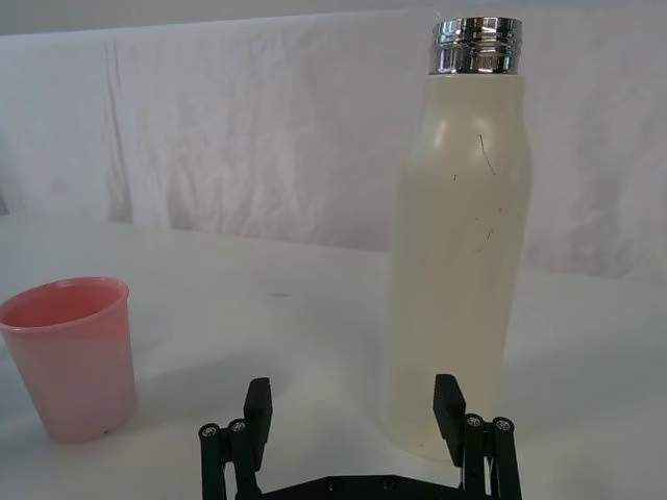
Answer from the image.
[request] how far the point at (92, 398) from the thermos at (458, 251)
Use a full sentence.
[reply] Between the point at (92, 398) and the thermos at (458, 251), the distance is 8.7 inches.
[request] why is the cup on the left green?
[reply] it's not green, it's pink
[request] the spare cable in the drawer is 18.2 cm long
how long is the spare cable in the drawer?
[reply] the spare cable is 18.2 cm long.
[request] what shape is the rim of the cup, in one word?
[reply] round
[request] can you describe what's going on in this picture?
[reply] a pink cup and a cream bottle with a shiny metal top are standing on a white table. a pale, wrinkled cloth hangs behind them. the black fingers of a gripper poke in from the bottom edge.
